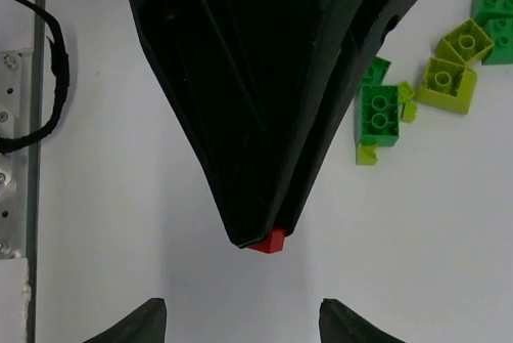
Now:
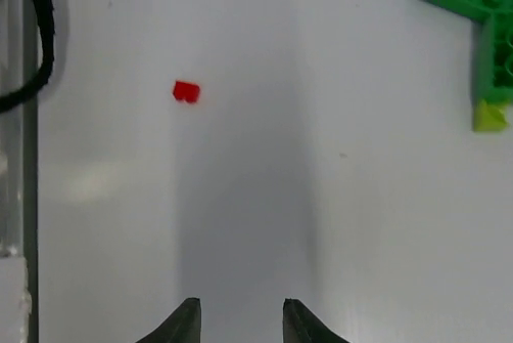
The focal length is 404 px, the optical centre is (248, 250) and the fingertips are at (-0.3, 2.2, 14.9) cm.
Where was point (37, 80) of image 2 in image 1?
[43, 130]
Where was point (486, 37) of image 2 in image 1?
[360, 101]
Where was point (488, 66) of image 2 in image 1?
[361, 120]
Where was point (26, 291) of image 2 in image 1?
[27, 284]
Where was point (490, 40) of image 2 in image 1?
[361, 103]
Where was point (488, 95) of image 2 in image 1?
[362, 140]
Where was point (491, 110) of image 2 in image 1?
[365, 150]
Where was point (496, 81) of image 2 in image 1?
[365, 131]
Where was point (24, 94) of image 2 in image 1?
[32, 138]
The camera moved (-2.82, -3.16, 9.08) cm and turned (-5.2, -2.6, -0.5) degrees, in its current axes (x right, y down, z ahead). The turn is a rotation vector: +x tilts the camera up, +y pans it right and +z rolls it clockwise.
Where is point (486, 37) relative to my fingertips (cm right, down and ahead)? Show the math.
Match in image 1: (360, 101)
Lens distortion: small
Without the rotation = (360, 101) rotated by (5.2, 2.6, 0.5) degrees = (386, 56)
Disparity in x = 386 - 486 = -100 px
Pixels from centre = 386 - 248 = 138 px
Depth = (focal length * move right - pixels from centre * move ahead) / disparity = (404 * (-2.82) - 138 * 9.08) / (-100) = (-1139.28 - 1253.04) / (-100) = -2392.32 / (-100) = 23.9 cm
Right of the camera ~ 14.3 cm
Down from the camera ~ -12.8 cm
From the fingertips = (right, down, depth) - fingertips = (14.3, -12.8, 23.9) - (-0.3, 2.2, 14.9) = (14.6, -15.0, 9.0) cm
Would closing now pinch that exact spot? no
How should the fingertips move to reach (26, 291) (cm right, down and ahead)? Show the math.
Match in image 1: (27, 284)
Lens distortion: small
Without the rotation = (27, 284) rotated by (5.2, 2.6, 0.5) degrees = (51, 245)
Disparity in y = 245 - 291 = -46 px
Pixels from centre = 245 - 250 = -5 px
Depth = (focal length * move down - pixels from centre * move ahead) / disparity = (404 * (-3.16) - (-5) * 9.08) / (-46) = (-1276.64 - (-45.4)) / (-46) = -1231.24 / (-46) = 26.8 cm
Right of the camera ~ -15.0 cm
Down from the camera ~ 2.7 cm
From the fingertips = (right, down, depth) - fingertips = (-15.0, 2.7, 26.8) - (-0.3, 2.2, 14.9) = (-14.7, 0.5, 11.9) cm
Would closing now pinch that exact spot? no
